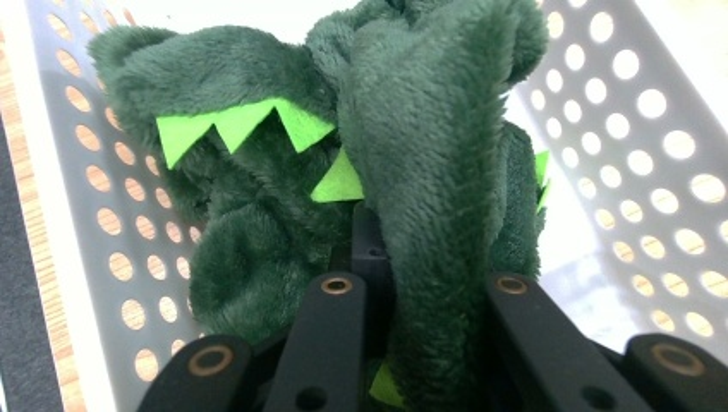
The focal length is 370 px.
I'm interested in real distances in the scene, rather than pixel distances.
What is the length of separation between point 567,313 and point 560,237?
31 millimetres

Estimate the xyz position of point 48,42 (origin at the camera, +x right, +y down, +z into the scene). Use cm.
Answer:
(-9.6, -5.0, 11.3)

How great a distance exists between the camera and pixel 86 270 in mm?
93

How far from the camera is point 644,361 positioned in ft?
0.182

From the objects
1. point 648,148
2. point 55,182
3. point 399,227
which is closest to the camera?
point 399,227

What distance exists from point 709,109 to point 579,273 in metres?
0.081

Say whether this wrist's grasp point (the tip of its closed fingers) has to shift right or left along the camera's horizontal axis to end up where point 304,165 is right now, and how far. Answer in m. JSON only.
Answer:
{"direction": "left", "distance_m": 0.027}

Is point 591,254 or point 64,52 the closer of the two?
point 64,52

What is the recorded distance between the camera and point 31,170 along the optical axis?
17.8 cm

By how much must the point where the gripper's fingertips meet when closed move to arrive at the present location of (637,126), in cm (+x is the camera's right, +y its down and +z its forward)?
(7.7, -3.3, 0.3)

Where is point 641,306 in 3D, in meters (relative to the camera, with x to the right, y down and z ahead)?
(0.110, 0.040, 0.147)

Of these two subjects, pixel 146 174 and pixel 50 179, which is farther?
pixel 146 174

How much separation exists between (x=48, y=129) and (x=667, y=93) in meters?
0.170

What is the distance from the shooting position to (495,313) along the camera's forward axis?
0.068 m

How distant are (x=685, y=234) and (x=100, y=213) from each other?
0.578 feet

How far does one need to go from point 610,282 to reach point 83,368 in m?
0.182

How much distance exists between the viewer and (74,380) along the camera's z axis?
0.158 meters

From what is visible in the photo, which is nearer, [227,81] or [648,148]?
[227,81]

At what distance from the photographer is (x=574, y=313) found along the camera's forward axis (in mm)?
153

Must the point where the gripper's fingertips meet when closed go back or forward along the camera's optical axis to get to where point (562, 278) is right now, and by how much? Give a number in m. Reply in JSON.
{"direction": "forward", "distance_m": 0.042}

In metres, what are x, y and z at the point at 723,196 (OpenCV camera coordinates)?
(0.098, -0.003, 0.101)

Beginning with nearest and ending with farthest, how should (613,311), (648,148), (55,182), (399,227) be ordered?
(399,227), (55,182), (648,148), (613,311)

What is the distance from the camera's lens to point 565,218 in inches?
6.31

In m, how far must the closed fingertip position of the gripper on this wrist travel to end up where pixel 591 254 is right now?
0.098

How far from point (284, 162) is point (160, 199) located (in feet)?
0.177

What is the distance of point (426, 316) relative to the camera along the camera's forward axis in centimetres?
7.3

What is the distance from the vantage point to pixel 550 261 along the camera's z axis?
0.158 meters
